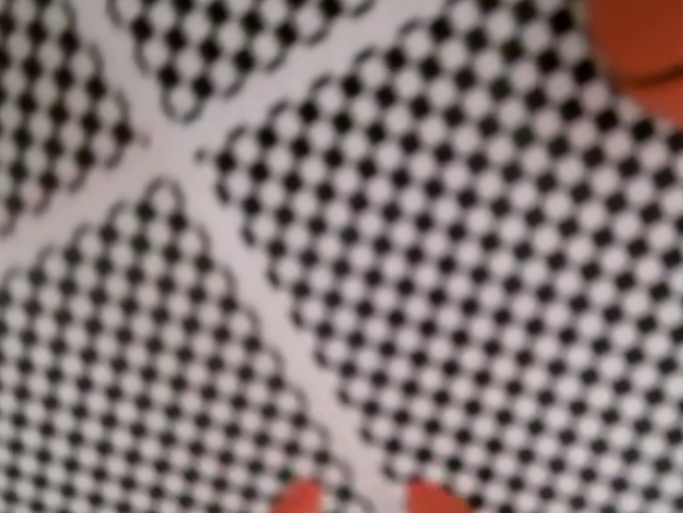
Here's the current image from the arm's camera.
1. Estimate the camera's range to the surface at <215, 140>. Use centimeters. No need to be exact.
Close to 14 cm.
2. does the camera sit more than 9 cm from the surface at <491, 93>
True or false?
true
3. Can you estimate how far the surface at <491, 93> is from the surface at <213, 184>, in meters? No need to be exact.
About 0.08 m apart.
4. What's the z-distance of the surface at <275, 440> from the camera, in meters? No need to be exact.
Its depth is about 0.16 m.
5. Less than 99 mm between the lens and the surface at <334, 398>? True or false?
false
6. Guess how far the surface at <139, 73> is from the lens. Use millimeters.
That's 136 mm.
